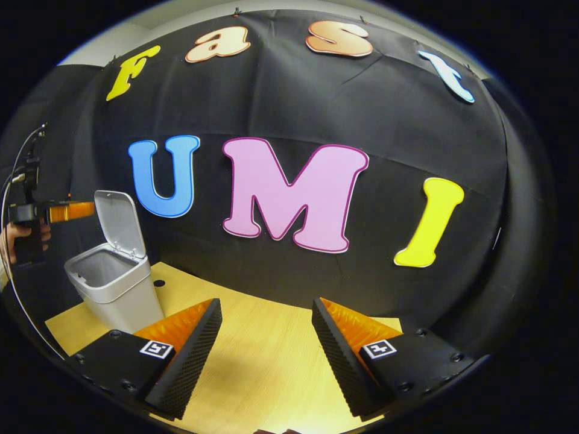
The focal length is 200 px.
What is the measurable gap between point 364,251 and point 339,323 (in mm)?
406

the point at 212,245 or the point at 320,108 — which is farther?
the point at 212,245

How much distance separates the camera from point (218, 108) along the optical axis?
0.426 metres

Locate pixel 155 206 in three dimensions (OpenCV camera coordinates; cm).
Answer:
(-48.7, -4.8, 58.8)

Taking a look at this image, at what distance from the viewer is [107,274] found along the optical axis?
1.257 ft

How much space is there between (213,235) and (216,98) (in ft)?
1.593

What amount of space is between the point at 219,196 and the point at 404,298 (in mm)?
686

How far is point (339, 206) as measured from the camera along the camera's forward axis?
0.446 metres

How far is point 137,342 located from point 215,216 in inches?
21.19

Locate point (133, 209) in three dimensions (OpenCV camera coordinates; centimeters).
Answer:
(-34.6, -2.2, 33.0)

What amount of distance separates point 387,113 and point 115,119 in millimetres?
995

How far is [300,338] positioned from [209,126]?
0.765m

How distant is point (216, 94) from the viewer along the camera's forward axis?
41.1 centimetres

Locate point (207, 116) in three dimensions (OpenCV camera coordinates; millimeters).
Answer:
(-219, -326, 442)

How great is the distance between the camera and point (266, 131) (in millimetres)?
427

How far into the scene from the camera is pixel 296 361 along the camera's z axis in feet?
1.313

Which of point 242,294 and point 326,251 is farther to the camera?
point 242,294

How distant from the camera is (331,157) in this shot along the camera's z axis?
411 mm

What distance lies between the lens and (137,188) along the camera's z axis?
57.3 cm

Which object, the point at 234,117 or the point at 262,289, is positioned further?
the point at 262,289

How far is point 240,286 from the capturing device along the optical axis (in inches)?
26.36
